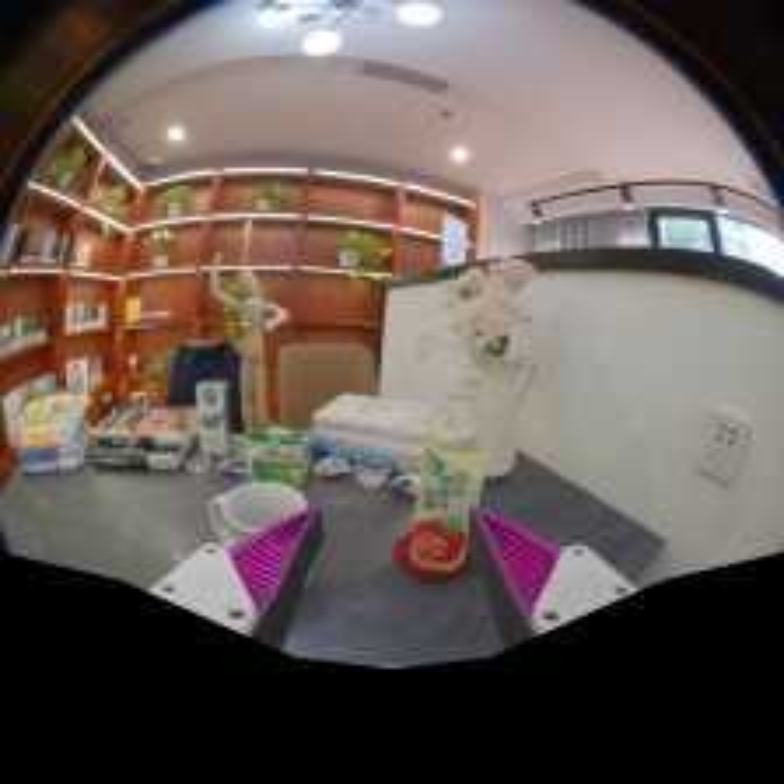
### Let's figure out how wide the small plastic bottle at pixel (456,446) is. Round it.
5 centimeters

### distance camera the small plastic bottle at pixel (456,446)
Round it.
25 centimeters

